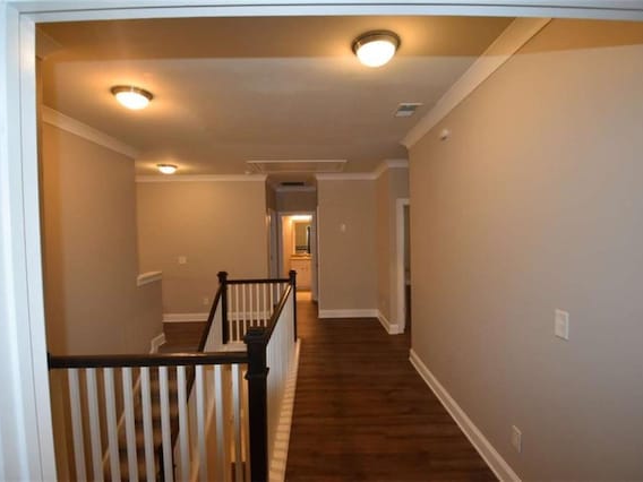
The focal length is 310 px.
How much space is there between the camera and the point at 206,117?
2725 millimetres

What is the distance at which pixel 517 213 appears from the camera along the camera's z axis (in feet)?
5.39

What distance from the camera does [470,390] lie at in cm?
222

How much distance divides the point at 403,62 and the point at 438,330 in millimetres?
2161

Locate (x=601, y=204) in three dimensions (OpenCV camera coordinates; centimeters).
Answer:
(105, -14, 116)

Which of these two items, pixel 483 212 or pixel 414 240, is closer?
pixel 483 212

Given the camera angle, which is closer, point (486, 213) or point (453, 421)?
point (486, 213)

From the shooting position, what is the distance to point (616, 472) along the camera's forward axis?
1140 mm

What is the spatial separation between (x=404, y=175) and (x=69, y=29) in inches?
151

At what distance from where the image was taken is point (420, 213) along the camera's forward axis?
3114mm

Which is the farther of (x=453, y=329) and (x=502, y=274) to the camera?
(x=453, y=329)

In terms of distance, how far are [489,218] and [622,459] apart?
122 centimetres

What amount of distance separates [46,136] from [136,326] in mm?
2224

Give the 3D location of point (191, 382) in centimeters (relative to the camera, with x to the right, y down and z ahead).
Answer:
(-129, 142, 312)

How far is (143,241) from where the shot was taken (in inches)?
216

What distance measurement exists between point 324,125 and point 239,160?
1778 millimetres

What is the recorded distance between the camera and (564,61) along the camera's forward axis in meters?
1.31

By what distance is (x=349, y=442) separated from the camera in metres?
2.22

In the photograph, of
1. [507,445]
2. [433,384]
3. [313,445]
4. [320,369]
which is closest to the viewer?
[507,445]

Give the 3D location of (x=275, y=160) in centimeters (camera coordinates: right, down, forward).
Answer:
(-63, -112, 432)

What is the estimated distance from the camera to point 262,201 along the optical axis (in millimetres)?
5497

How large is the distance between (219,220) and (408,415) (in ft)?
14.0

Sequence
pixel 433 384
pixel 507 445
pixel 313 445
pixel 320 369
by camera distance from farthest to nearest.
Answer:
pixel 320 369, pixel 433 384, pixel 313 445, pixel 507 445
